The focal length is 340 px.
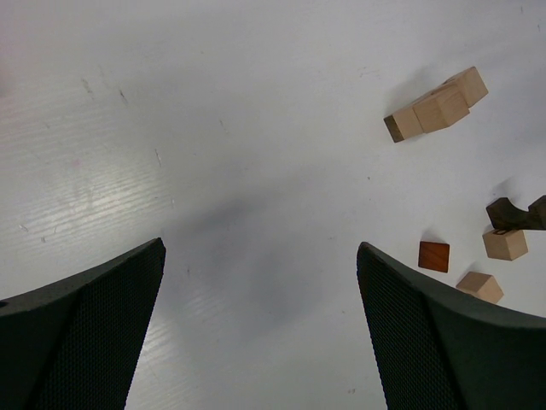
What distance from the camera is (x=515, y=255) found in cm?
38.2

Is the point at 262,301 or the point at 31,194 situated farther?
the point at 262,301

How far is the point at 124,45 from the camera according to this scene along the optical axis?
282mm

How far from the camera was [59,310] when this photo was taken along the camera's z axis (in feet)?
0.25

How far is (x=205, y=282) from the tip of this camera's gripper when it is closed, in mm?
166

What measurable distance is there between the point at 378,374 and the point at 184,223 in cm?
25.9

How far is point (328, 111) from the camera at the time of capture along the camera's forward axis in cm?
34.2

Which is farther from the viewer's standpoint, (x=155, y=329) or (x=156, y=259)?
(x=155, y=329)

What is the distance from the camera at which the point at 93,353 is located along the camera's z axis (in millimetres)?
92

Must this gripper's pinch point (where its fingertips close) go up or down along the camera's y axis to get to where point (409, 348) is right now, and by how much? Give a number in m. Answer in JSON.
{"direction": "down", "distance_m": 0.021}

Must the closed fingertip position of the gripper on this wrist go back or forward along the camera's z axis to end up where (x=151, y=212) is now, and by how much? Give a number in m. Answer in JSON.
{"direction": "forward", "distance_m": 0.137}

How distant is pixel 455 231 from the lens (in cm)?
39.2

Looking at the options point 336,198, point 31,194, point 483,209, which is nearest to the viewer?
point 31,194

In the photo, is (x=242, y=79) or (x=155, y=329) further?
(x=242, y=79)

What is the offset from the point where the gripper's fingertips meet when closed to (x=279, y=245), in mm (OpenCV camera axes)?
(13, 19, 173)

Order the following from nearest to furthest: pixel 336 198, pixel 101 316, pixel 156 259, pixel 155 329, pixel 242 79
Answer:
pixel 101 316 → pixel 156 259 → pixel 155 329 → pixel 242 79 → pixel 336 198

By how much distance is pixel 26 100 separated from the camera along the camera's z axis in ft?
0.85

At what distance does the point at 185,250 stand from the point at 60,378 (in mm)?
217

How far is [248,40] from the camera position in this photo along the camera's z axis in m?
0.32

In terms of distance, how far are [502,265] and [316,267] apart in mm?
260

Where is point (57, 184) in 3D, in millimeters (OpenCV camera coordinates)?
(-171, -18, 264)

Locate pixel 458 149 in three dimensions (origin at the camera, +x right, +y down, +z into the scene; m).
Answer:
(0.224, -0.068, 0.397)

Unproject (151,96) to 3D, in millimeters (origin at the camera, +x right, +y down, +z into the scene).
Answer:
(-104, -95, 288)

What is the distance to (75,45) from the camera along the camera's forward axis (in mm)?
270

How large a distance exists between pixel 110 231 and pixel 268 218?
13.8cm

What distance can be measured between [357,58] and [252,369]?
332 millimetres

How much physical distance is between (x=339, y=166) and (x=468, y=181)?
177 mm
